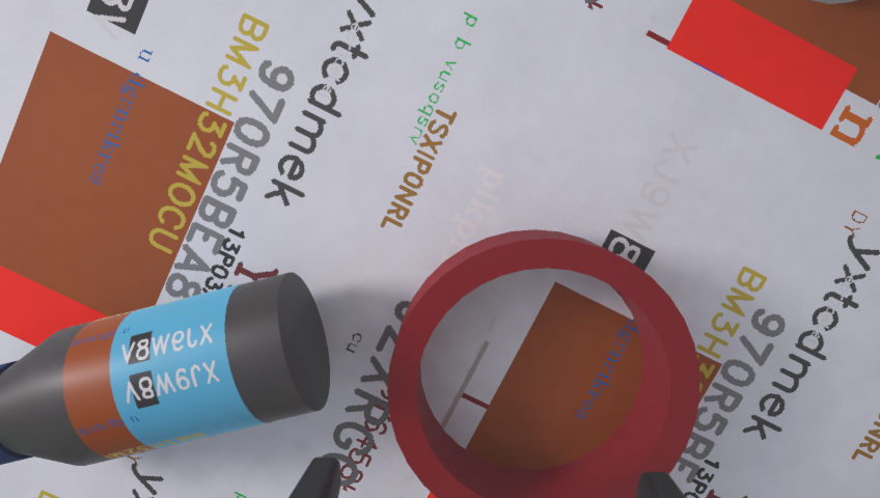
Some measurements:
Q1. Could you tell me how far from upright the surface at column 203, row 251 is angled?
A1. ~90 deg.

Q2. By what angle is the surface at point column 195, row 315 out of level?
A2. ~54 deg.

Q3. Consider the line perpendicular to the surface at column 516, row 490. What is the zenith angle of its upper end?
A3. ~90 deg.

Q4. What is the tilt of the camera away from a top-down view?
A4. ~8 deg.

